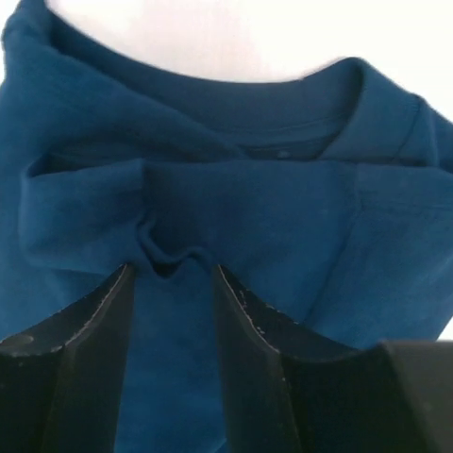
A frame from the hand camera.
In order to align with the blue cloth at (324, 184), should the arm translate left or right? Reply in plain English.
The answer is right.
